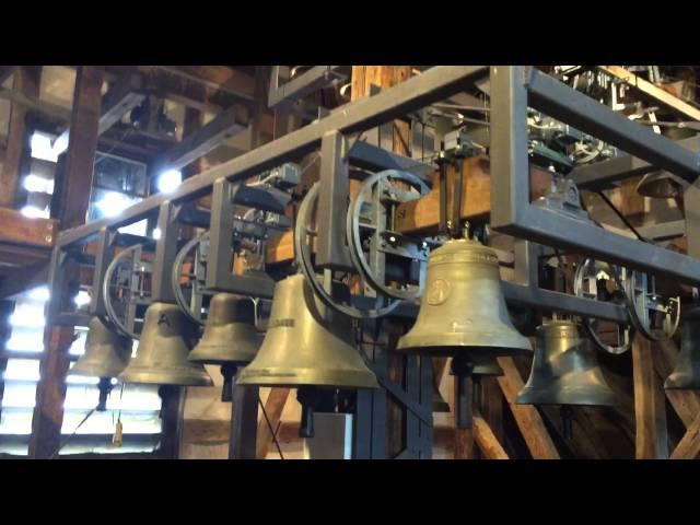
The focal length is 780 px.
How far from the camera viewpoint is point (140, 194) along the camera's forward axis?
642cm

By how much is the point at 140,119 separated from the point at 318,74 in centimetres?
312

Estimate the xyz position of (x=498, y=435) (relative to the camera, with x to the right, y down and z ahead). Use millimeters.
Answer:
(1016, 1189, 5336)

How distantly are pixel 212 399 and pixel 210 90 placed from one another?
2.32m

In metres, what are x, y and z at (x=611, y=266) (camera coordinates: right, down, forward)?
(0.83, 0.01, 2.46)

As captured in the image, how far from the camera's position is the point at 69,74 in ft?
19.4

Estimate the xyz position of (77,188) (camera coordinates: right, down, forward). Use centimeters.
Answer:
(-124, -34, 353)

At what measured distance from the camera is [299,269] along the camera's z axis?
2129 millimetres

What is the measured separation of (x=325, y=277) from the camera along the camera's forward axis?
6.32ft

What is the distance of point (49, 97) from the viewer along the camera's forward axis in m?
5.82

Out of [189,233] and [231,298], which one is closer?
[231,298]

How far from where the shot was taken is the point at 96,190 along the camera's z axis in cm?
625

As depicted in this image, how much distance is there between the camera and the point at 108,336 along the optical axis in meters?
3.18

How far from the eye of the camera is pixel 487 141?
2.23 metres

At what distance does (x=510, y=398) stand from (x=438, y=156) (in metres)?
3.62

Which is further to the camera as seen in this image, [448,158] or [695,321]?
[695,321]

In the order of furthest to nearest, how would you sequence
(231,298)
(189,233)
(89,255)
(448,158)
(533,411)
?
(189,233) → (533,411) → (89,255) → (231,298) → (448,158)

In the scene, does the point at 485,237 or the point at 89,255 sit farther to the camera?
the point at 89,255

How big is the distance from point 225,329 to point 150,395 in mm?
3578

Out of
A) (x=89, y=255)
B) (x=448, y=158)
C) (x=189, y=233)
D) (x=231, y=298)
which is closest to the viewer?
(x=448, y=158)

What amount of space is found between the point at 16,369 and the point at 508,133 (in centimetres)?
493

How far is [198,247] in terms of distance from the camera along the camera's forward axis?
2.47 meters

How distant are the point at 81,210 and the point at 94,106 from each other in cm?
58
